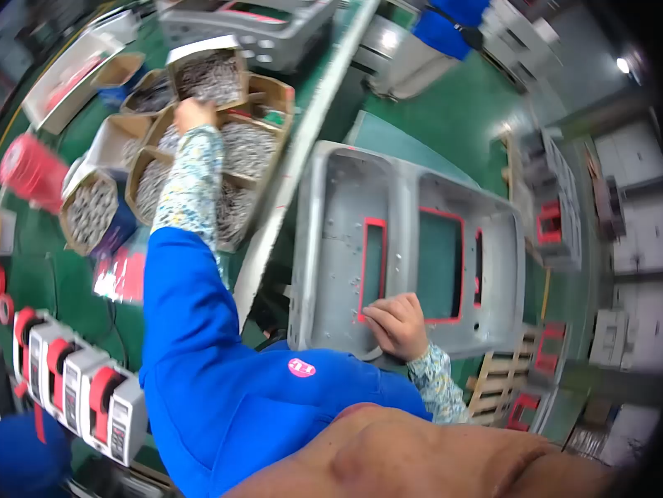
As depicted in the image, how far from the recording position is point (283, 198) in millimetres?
562

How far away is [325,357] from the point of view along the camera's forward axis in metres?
0.303

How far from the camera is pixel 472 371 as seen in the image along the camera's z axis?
1.646 meters

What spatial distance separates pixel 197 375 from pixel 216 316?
8.2cm

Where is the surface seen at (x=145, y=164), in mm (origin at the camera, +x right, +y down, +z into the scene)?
(-386, -186, 410)

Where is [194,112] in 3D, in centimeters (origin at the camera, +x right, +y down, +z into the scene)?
(-22.4, -23.5, 34.2)

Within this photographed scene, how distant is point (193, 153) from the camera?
31.1 cm

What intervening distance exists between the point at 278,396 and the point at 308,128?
0.599 metres

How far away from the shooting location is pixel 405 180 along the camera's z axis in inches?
17.75

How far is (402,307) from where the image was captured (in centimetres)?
34.6

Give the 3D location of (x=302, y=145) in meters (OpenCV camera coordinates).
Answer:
(-0.066, -0.256, 0.590)

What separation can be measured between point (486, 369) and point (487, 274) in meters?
1.430

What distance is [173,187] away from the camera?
275mm

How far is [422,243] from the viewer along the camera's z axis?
685 millimetres

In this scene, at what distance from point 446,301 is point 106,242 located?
889 mm

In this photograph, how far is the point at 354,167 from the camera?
0.502 metres

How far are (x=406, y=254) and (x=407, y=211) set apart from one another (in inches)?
3.08
